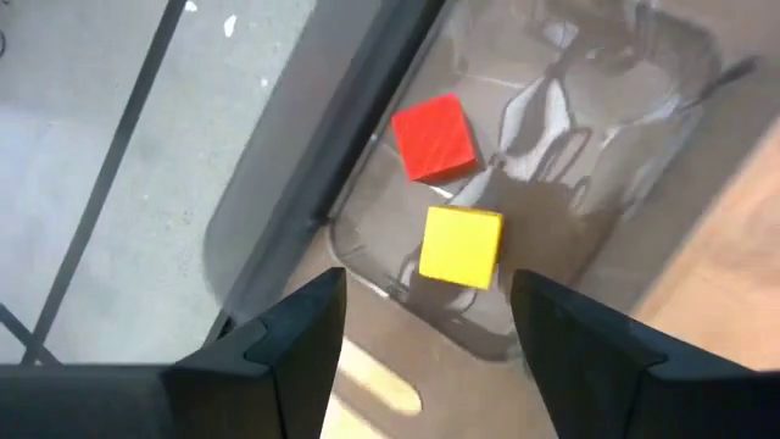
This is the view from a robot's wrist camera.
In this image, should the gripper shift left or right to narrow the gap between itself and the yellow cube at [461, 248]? Right
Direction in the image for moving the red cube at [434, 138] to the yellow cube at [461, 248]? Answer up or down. Down
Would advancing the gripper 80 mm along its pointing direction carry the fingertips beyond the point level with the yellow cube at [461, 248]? Yes
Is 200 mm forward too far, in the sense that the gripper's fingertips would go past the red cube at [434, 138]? Yes
